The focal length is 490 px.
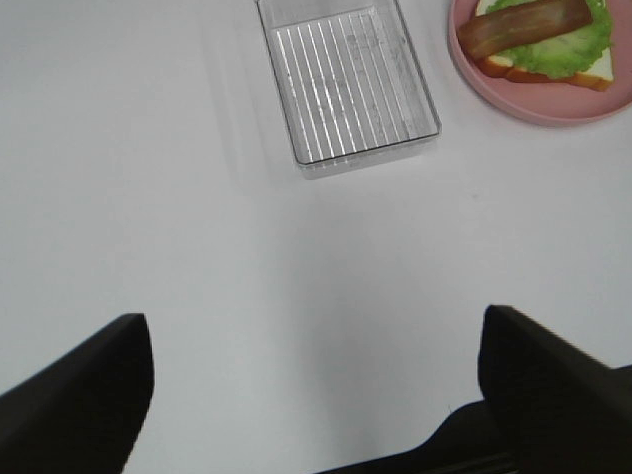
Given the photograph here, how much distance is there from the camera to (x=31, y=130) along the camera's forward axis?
1.597 ft

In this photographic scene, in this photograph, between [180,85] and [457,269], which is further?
[180,85]

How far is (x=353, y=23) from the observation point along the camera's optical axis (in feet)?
1.678

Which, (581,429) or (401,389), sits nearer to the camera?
(581,429)

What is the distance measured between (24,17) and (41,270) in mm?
278

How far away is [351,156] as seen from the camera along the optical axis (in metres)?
0.428

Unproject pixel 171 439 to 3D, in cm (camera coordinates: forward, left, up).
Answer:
(41.8, 11.9, -16.6)

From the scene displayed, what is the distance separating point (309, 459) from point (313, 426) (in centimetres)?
2.5

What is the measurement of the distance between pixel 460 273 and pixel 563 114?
0.612 feet

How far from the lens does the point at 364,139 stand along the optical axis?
48.0 cm

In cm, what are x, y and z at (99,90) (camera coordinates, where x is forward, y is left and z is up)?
(49.6, 21.9, 14.9)

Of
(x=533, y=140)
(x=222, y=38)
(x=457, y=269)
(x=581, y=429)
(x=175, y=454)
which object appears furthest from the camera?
(x=222, y=38)

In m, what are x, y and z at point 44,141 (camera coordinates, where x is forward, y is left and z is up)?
(0.484, 0.267, 0.094)

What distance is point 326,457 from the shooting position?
0.413 metres

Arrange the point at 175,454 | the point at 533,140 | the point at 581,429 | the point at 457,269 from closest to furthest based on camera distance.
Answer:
the point at 581,429, the point at 175,454, the point at 457,269, the point at 533,140

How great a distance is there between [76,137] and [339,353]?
328mm

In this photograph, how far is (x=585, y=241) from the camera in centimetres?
45.4

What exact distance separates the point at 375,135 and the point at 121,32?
0.288 meters

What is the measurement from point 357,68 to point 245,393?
33.0cm

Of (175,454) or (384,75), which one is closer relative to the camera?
(175,454)

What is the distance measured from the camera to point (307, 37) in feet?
1.668

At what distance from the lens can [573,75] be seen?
470 mm

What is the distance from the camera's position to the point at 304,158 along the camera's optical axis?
47.4cm
